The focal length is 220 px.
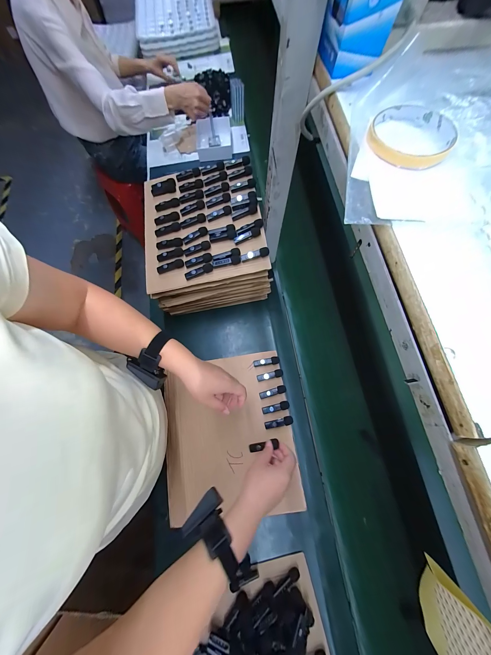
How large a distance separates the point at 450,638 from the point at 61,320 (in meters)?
0.53

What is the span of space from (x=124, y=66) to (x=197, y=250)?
3.568 feet

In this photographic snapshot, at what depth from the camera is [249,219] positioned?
0.53m

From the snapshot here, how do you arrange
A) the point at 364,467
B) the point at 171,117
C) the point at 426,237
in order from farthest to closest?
the point at 171,117 → the point at 364,467 → the point at 426,237

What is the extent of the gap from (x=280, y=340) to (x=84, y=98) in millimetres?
1087

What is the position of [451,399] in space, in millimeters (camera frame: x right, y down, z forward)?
(151, 53, 163)

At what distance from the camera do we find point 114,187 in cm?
121.1

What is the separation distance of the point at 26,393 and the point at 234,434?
1.409ft

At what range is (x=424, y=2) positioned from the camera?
0.790ft

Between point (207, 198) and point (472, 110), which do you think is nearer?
point (472, 110)

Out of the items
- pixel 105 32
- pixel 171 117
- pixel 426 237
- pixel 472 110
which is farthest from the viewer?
pixel 105 32

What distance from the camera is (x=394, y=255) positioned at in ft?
0.65

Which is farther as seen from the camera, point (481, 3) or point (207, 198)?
point (207, 198)

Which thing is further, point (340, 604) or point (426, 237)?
point (340, 604)

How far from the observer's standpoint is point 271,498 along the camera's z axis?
1.177 feet

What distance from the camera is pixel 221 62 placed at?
3.234 feet

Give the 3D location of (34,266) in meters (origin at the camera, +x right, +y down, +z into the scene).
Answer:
(-0.256, -0.073, 0.270)

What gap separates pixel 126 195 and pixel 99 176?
0.14 m

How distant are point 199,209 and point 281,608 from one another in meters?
0.89

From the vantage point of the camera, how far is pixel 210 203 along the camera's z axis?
56.1cm

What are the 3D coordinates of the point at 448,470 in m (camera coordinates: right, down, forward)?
(0.163, 0.114, 0.178)

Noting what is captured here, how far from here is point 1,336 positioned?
0.578 ft

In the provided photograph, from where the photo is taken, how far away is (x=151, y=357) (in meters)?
0.37
